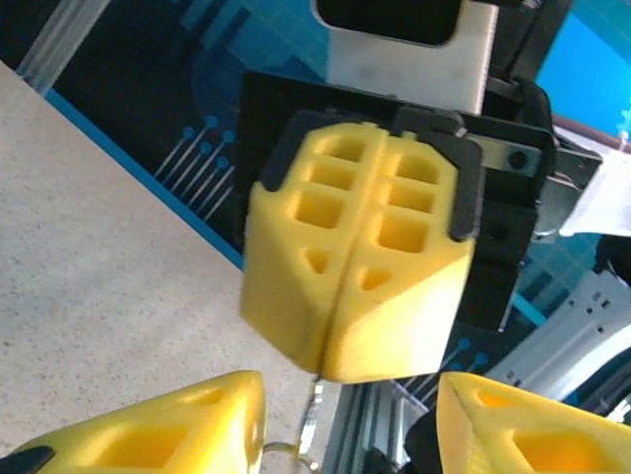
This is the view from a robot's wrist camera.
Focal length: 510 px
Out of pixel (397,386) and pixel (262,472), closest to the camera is pixel (262,472).
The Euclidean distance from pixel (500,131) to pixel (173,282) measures 53.4 cm.
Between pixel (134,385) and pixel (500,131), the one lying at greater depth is pixel (134,385).
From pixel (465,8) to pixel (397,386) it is 75.6 cm.
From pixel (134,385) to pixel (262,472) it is 14.3 cm.
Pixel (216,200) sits 84.1 cm from the camera.
